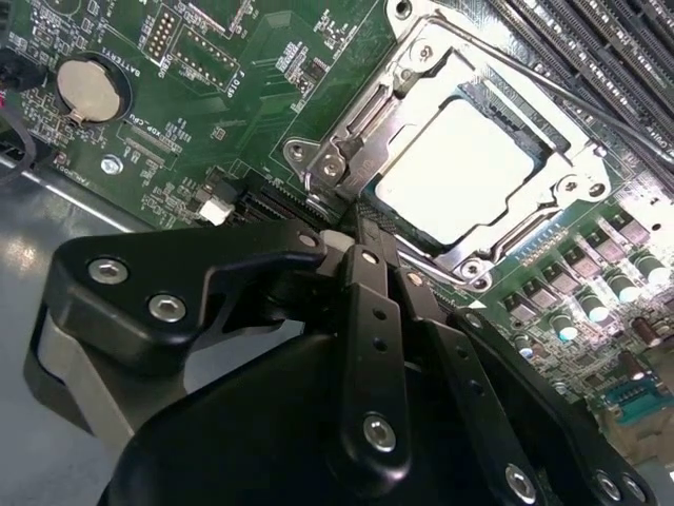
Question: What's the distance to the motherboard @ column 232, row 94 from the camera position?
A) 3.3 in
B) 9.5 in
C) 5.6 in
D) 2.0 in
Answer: C

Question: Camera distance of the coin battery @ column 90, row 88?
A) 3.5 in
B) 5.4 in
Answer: B

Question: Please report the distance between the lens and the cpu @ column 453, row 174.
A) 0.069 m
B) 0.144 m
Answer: B

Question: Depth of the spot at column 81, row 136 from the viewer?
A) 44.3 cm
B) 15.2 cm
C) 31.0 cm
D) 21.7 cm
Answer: B

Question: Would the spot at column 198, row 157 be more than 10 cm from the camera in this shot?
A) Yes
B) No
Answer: A

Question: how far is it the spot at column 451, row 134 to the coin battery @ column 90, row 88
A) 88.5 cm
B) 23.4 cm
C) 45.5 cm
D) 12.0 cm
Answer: D

